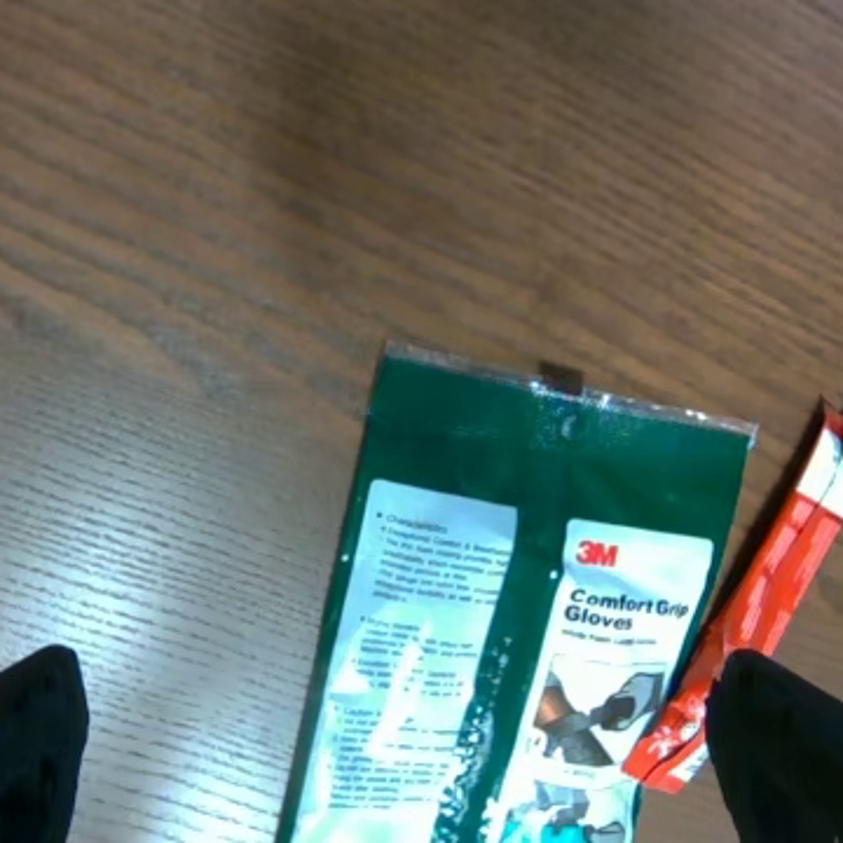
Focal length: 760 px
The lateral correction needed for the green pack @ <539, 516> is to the right.
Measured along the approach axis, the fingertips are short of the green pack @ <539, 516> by 0.15 m.
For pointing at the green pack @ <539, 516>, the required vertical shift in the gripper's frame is down.
